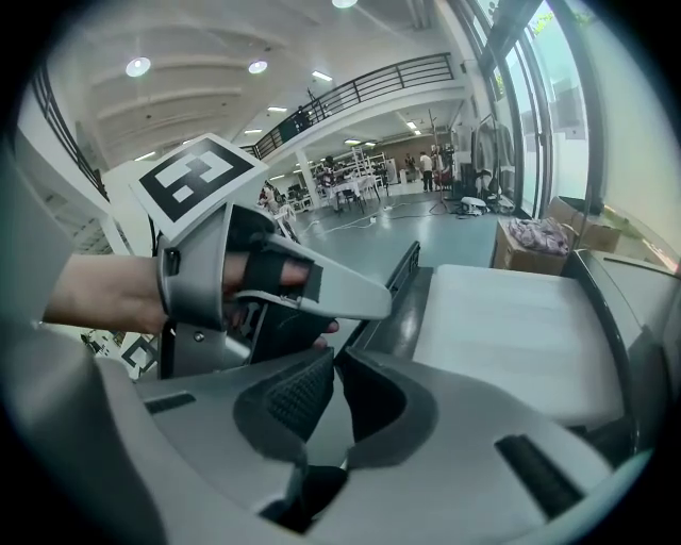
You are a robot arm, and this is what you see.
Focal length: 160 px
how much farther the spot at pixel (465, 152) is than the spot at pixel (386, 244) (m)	0.40
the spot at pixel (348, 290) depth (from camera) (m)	0.11
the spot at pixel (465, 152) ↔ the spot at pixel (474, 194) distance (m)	1.28
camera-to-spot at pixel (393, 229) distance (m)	2.44
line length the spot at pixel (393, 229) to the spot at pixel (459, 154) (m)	2.86
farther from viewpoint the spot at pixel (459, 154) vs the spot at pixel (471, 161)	spot at pixel (459, 154)
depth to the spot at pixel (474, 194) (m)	2.23
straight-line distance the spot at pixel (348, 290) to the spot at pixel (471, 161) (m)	3.55
